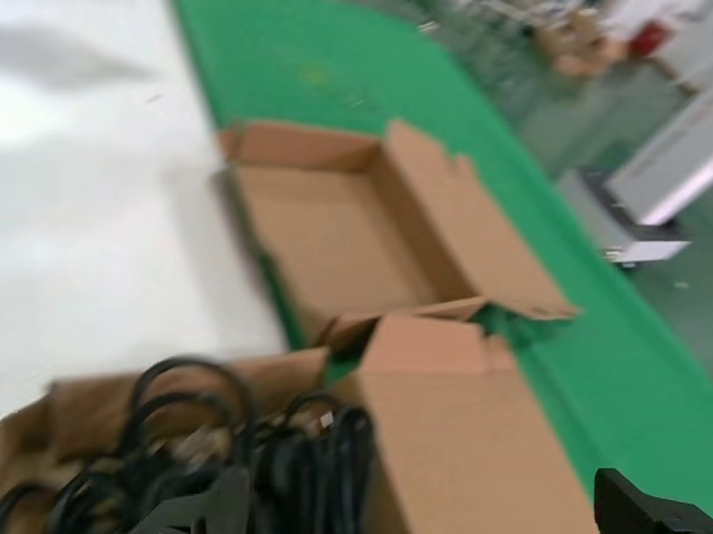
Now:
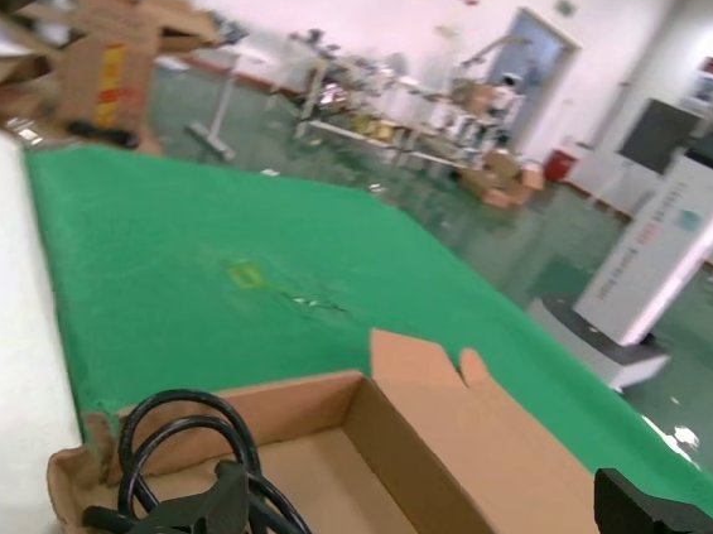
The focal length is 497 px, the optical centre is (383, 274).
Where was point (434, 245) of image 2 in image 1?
[465, 83]
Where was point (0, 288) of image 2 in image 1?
[164, 52]
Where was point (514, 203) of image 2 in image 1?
[586, 74]
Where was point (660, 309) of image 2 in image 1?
[690, 196]
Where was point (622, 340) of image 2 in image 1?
[644, 219]
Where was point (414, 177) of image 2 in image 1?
[486, 30]
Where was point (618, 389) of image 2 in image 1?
[628, 262]
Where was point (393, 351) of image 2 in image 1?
[403, 134]
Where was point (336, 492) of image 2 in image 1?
[353, 201]
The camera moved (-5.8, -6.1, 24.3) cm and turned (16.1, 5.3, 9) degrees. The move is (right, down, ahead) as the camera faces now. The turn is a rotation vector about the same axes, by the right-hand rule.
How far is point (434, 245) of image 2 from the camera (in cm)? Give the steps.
Match in image 1: (465, 83)
Lens distortion: small
Corrected for the turn = (465, 83) rotated by (-16.1, -5.3, -9) degrees = (396, 226)
Disparity in x = 396 - 434 = -38 px
Pixels from centre = 396 - 383 = 13 px
Depth = (focal length * move right - pixels from centre * move ahead) / disparity = (497 * (-5.8) - 13 * 24.3) / (-38) = (-2882.6 - 315.9) / (-38) = -3198.5 / (-38) = 84.2 cm
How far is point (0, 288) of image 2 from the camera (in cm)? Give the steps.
Match in image 1: (164, 52)
Lens distortion: small
Corrected for the turn = (164, 52) rotated by (-16.1, -5.3, -9) degrees = (104, 236)
Disparity in x = 104 - 0 = 104 px
Pixels from centre = 104 - 383 = -279 px
Depth = (focal length * move right - pixels from centre * move ahead) / disparity = (497 * (-5.8) - (-279) * 24.3) / 104 = (-2882.6 - (-6779.7)) / 104 = 3897.1 / 104 = 37.5 cm
